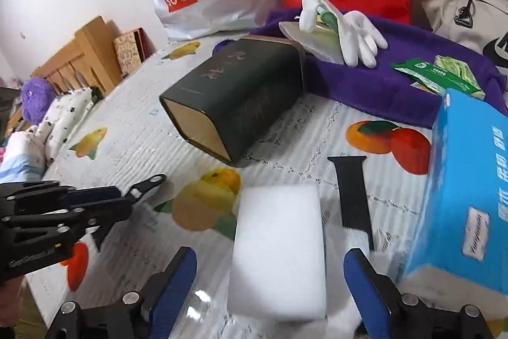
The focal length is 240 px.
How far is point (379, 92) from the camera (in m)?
0.188
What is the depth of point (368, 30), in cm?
26.0
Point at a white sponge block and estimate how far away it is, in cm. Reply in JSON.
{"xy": [277, 278], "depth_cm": 11.5}
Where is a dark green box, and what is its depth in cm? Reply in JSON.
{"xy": [228, 101], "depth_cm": 15.9}
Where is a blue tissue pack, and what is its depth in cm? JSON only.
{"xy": [469, 242], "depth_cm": 8.1}
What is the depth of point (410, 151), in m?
0.181
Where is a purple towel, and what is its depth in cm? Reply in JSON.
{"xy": [384, 92], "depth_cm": 18.6}
